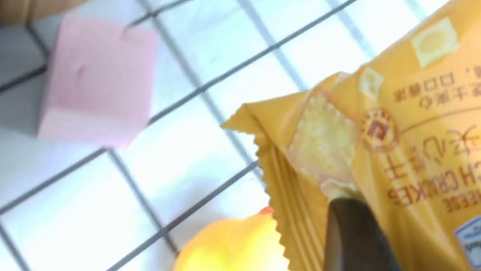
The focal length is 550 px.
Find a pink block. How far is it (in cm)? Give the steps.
Position in the image: (100, 81)
Endpoints: (47, 73), (152, 91)
Size in pixels = √((152 - 47)² + (91 - 73)²) = 107 px
Actual size ≈ 3.7 cm
Distance = focal length × actual size / size in pixels = 550 × 3.7 / 107 = 19.0 cm
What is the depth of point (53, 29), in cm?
23.3
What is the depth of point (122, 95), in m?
0.196
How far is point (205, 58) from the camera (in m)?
0.255
